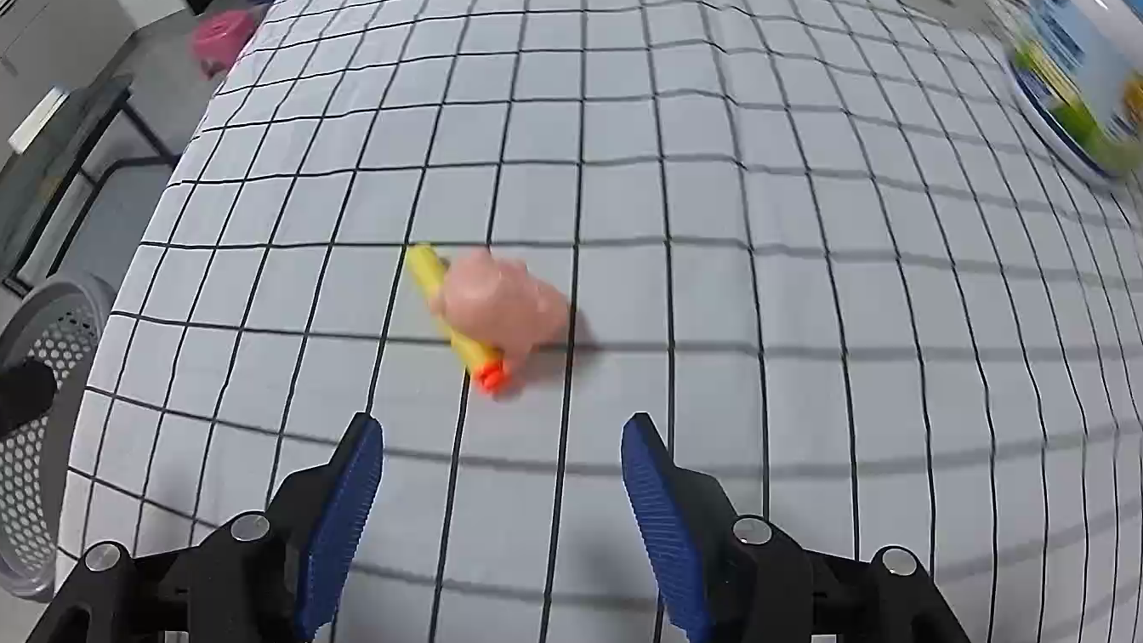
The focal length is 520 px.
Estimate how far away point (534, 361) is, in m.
0.201
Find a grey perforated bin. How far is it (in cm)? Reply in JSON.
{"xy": [56, 327], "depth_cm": 35.6}
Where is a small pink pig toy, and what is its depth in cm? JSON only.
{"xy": [491, 300], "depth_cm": 16.9}
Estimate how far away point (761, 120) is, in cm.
23.6
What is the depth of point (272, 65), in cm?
33.7
